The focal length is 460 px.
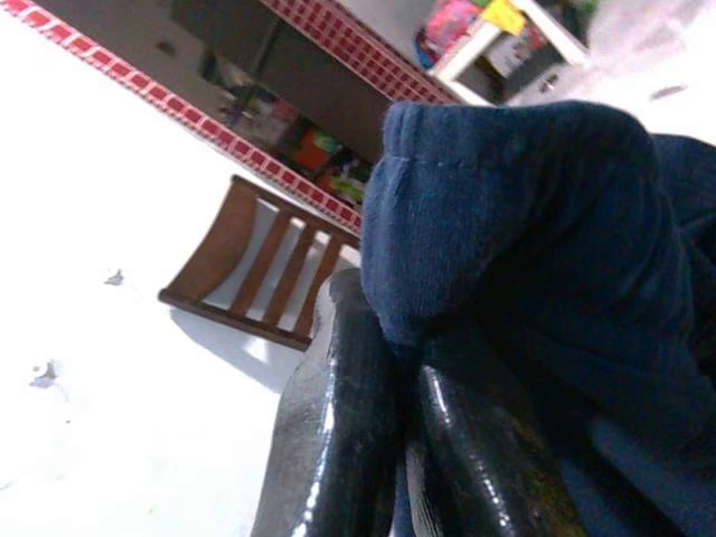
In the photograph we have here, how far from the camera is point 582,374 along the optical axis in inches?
3.42

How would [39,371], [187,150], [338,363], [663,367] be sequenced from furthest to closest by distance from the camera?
1. [187,150]
2. [39,371]
3. [663,367]
4. [338,363]

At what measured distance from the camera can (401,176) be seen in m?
0.065

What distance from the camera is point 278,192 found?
1121 mm

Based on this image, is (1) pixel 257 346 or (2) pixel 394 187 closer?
(2) pixel 394 187

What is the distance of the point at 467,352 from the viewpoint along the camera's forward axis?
6.7 centimetres

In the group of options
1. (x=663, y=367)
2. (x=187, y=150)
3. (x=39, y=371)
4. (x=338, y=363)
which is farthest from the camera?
(x=187, y=150)

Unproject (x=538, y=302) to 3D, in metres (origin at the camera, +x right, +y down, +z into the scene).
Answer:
(0.033, 0.007, 0.085)

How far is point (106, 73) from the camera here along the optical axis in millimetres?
1025

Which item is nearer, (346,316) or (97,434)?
(346,316)

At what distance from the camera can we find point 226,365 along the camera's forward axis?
941mm

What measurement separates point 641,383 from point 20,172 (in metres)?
1.096

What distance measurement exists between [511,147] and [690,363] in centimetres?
6.1

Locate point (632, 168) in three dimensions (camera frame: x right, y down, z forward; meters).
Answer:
(0.047, -0.017, 0.078)

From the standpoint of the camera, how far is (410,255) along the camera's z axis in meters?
0.064

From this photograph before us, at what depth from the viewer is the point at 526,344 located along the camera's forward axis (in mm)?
87

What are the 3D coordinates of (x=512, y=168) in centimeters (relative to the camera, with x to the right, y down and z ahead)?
(2.1, -1.4, 6.4)

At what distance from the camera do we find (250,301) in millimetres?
974

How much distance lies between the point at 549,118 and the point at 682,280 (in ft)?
0.150

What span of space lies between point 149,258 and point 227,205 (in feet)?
0.643

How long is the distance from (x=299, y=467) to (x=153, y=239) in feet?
3.293

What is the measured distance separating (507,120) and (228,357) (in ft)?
3.134

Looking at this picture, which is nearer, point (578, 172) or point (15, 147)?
point (578, 172)
